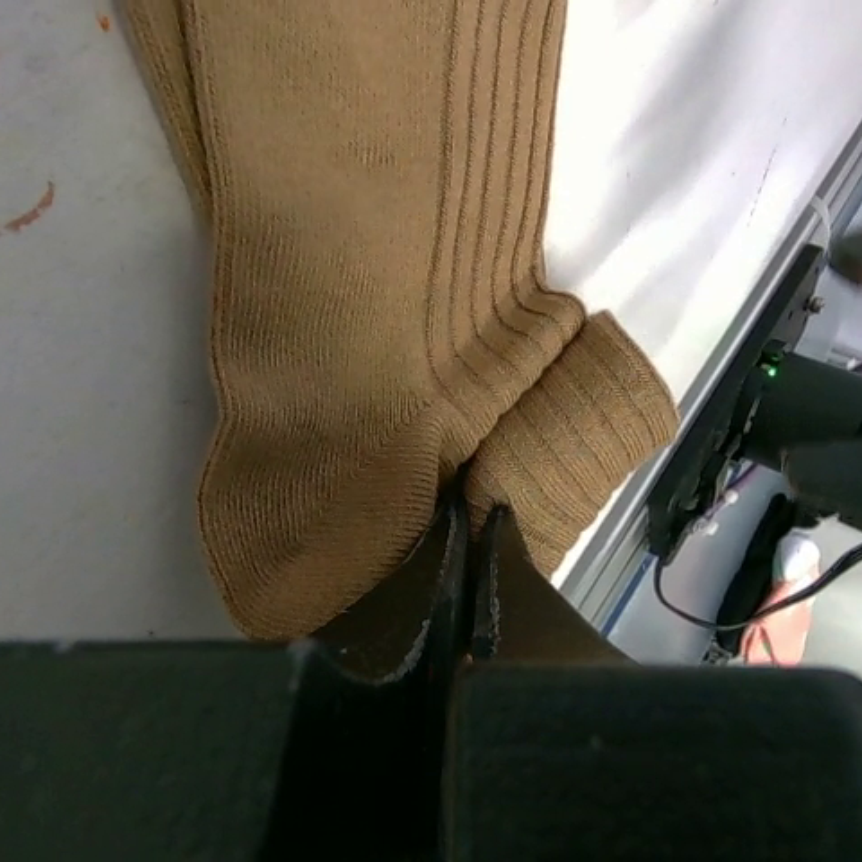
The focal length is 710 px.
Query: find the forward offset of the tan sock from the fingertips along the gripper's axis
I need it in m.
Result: 0.015 m forward.
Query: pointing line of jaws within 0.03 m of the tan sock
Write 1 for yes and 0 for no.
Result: 0
